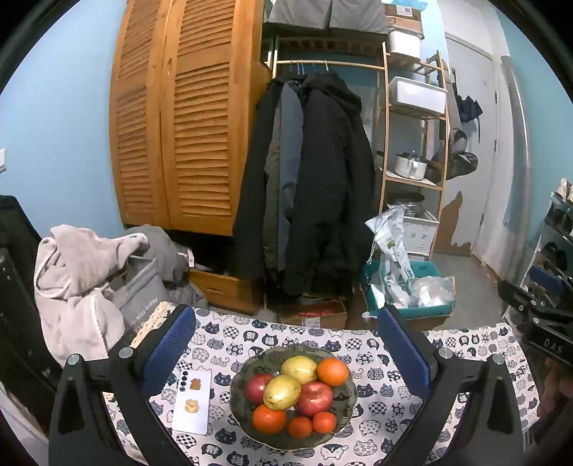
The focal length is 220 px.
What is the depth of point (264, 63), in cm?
65.1
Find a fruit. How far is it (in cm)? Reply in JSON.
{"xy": [281, 394], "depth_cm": 29.4}
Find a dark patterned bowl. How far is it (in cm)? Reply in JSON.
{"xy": [269, 361], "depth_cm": 45.8}
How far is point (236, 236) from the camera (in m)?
0.76
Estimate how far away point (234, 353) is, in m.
0.47
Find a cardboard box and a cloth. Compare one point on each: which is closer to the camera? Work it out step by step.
Cardboard box: pixel (327, 314), depth ~ 88.4 cm
Cloth: pixel (385, 408), depth ~ 31.4 cm
Comparison: 31.4 < 88.4
Closer to the camera: cloth
